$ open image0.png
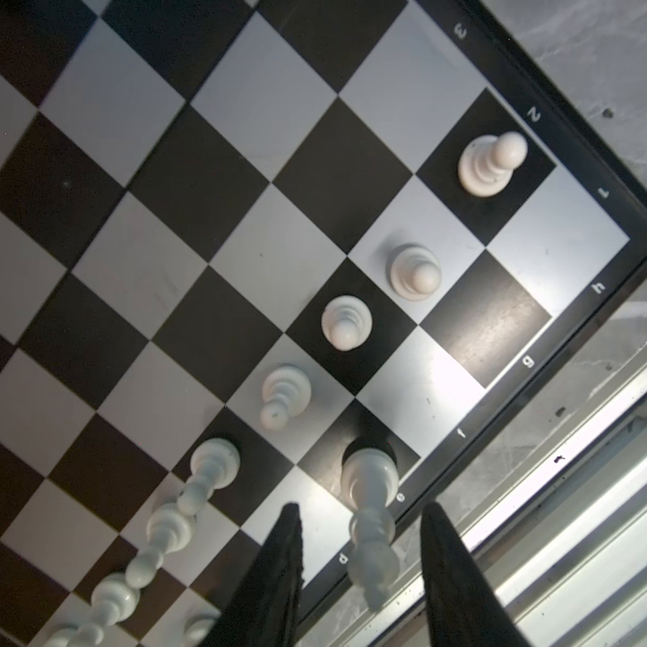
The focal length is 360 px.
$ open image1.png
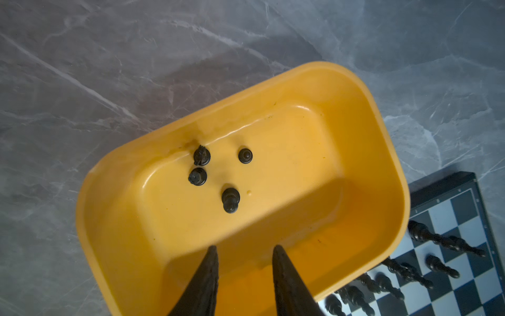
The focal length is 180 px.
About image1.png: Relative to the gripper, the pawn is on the right.
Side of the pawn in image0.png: right.
